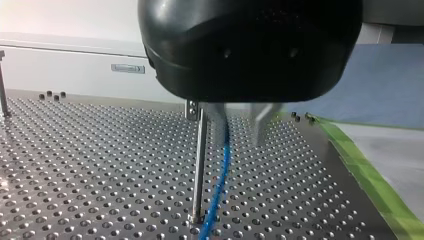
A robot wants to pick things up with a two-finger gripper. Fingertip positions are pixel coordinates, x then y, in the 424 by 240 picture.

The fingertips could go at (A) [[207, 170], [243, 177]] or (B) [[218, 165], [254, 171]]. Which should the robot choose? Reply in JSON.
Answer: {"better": "A", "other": "off_balance"}

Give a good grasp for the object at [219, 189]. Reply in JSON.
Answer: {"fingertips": [[208, 187], [232, 191]]}

